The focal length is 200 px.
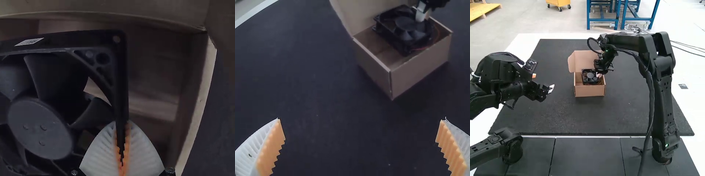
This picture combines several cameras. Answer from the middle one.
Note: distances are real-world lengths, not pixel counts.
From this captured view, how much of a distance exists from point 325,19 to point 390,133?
1.410 feet

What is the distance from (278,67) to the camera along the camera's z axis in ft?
1.701

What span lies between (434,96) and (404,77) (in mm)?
81

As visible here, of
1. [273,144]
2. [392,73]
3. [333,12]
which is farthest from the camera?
[333,12]

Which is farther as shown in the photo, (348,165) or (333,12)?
(333,12)

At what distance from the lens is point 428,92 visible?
39.7cm

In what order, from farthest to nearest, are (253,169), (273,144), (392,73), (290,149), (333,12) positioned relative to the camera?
1. (333,12)
2. (290,149)
3. (392,73)
4. (273,144)
5. (253,169)

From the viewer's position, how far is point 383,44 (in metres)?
0.467

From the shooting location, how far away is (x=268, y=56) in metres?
0.557

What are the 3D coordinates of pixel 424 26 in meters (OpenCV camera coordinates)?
(0.120, -0.125, 0.352)

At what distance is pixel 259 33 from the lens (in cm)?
65.9

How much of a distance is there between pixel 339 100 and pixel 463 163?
0.350 meters

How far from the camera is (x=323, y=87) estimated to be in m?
0.449

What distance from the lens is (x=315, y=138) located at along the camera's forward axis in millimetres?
382

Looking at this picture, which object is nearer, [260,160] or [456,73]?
[260,160]

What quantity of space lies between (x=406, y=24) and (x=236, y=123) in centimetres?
47.6

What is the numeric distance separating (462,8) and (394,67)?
370mm

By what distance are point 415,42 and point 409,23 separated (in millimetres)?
40

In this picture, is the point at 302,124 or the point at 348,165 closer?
the point at 348,165

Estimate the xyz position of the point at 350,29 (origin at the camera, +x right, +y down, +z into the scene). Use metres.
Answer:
(-0.022, -0.125, 0.391)

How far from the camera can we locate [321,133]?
0.386 m

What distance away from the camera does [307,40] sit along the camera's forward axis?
22.02 inches

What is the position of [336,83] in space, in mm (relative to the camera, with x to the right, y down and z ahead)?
(-55, -18, 449)
